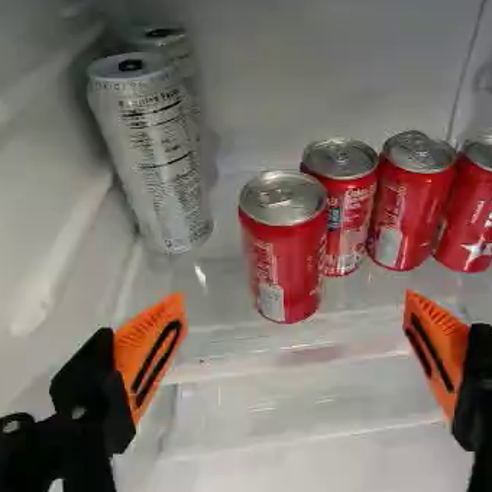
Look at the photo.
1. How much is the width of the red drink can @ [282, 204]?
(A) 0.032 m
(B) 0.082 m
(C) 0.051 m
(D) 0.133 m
C
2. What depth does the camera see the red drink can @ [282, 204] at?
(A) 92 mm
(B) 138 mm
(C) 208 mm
C
